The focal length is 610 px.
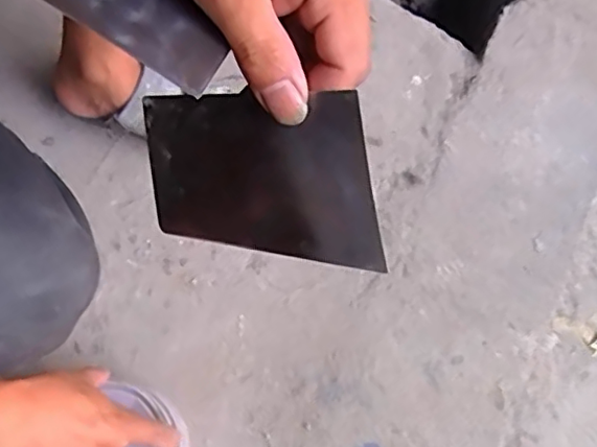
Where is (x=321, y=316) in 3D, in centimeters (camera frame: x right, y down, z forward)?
(2.5, 10.4, 67.8)

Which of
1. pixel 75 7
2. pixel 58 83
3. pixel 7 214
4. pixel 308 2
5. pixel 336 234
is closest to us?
pixel 75 7

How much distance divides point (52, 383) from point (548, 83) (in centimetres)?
67.0

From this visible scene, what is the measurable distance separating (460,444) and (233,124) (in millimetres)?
510

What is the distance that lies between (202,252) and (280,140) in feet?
1.44

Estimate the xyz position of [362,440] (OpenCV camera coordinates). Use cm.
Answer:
(6.7, 22.8, 64.7)

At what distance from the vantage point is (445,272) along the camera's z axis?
0.71 m

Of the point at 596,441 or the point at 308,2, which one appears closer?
the point at 308,2

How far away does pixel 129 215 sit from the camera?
69.5cm

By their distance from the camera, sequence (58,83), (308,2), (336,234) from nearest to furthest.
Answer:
1. (308,2)
2. (336,234)
3. (58,83)

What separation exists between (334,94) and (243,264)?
0.46 m

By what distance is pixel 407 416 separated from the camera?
0.65 m

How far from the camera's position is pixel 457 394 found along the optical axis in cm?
66.5

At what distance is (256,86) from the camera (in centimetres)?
24.9

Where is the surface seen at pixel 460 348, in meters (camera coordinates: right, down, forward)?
(0.178, 0.138, 0.683)

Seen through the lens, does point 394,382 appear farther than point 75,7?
Yes

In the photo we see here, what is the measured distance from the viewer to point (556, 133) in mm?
764

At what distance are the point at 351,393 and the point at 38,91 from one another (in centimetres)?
50.9

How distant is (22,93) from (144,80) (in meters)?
0.19

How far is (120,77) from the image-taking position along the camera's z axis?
0.62 m

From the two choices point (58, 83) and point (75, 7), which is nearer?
point (75, 7)

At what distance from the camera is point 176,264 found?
0.68 m

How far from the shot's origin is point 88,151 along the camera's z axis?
2.335ft
